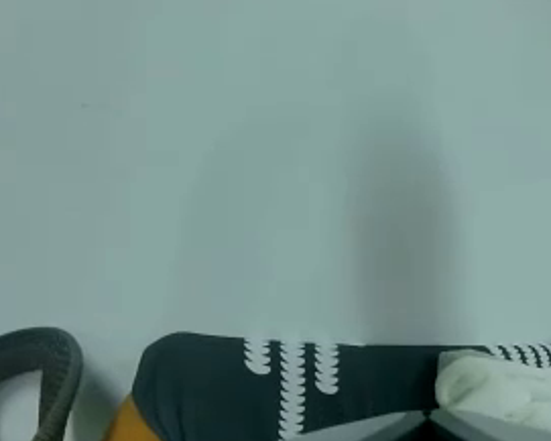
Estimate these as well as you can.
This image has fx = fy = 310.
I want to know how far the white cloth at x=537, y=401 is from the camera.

0.421 m.

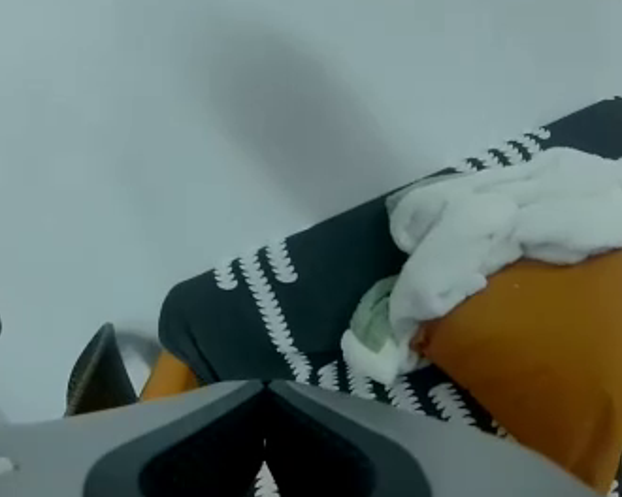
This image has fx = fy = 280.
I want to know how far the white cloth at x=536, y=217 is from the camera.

0.412 m.

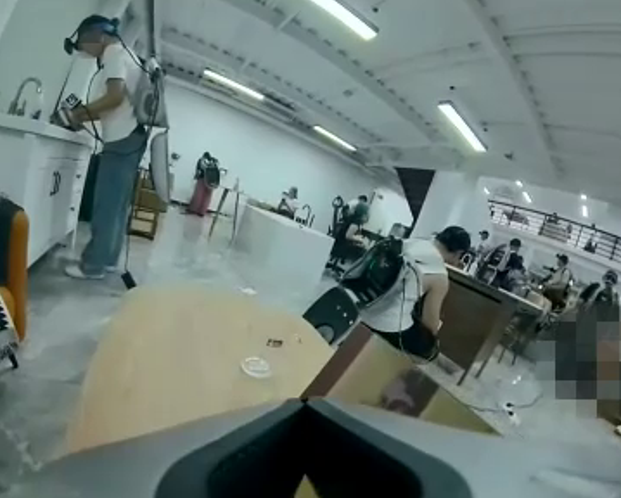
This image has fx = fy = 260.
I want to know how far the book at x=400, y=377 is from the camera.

0.188 m.

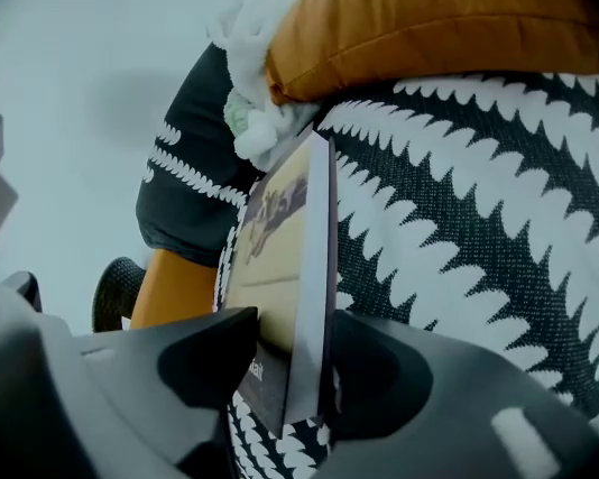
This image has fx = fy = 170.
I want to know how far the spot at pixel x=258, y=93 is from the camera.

0.203 m.

